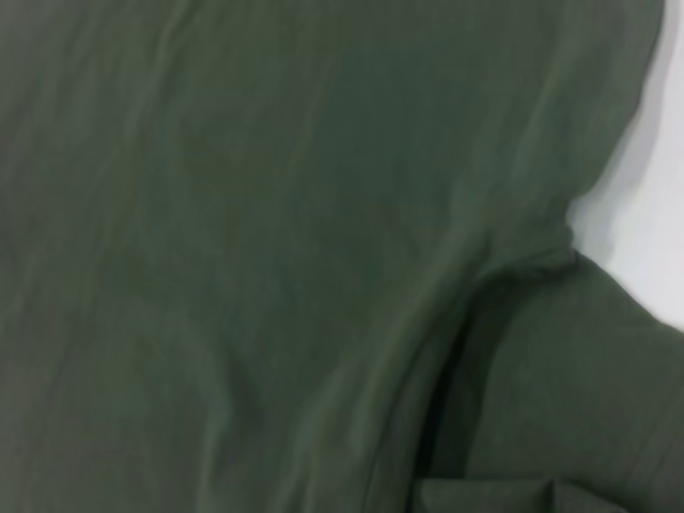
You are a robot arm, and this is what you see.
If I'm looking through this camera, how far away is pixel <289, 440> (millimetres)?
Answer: About 247 mm.
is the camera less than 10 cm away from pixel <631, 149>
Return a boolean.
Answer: False
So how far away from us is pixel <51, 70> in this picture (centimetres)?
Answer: About 40.4 cm.
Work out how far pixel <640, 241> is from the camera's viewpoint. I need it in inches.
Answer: About 9.2 in.
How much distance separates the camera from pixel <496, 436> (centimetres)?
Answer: About 22.3 cm.
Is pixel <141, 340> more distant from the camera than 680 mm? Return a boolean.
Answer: False
